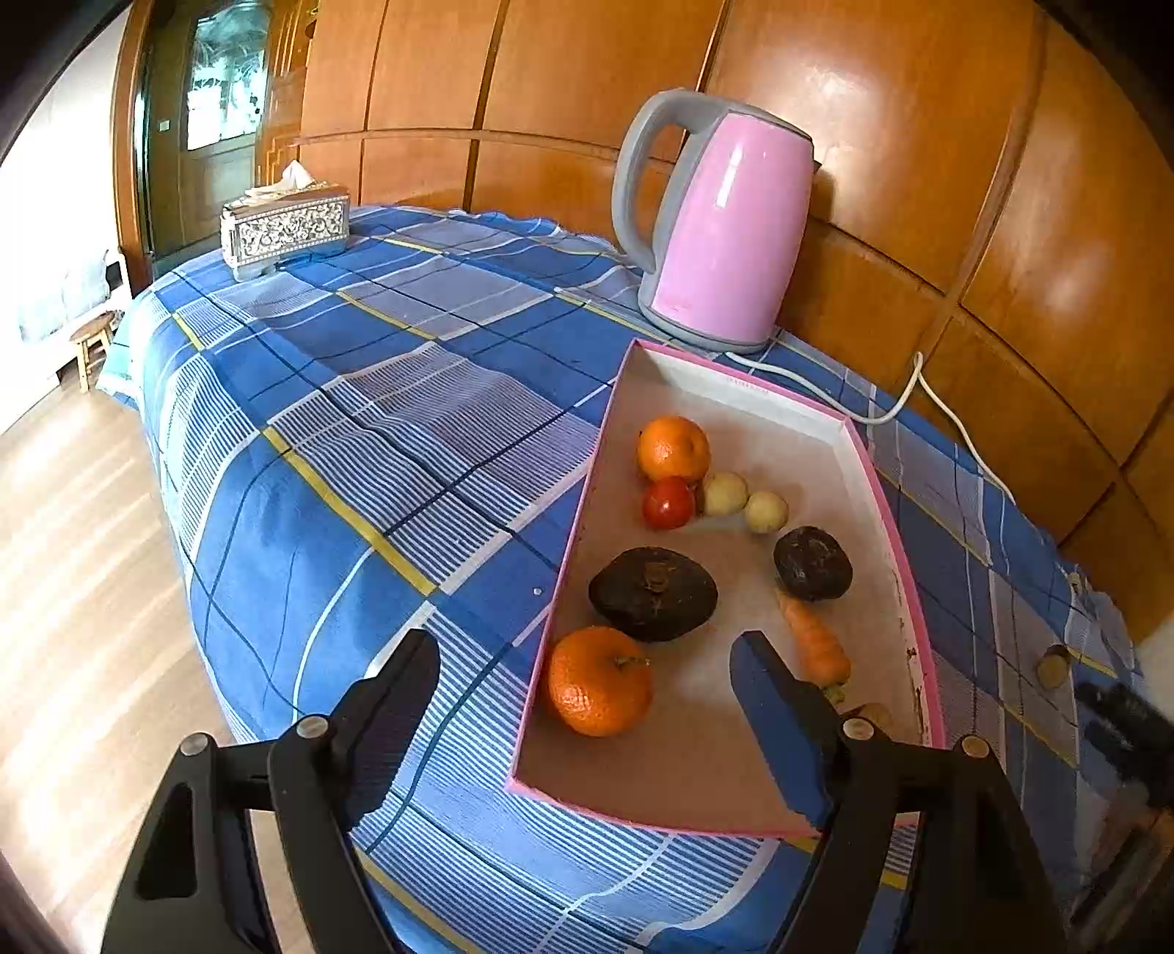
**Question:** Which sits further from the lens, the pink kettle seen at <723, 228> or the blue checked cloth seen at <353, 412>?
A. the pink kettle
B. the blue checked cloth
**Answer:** A

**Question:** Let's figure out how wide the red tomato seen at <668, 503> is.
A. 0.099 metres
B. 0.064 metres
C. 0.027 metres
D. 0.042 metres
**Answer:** C

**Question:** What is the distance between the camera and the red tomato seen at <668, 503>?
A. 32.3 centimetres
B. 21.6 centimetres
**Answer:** B

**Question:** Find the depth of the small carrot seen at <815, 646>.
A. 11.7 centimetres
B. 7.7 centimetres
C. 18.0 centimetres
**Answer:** C

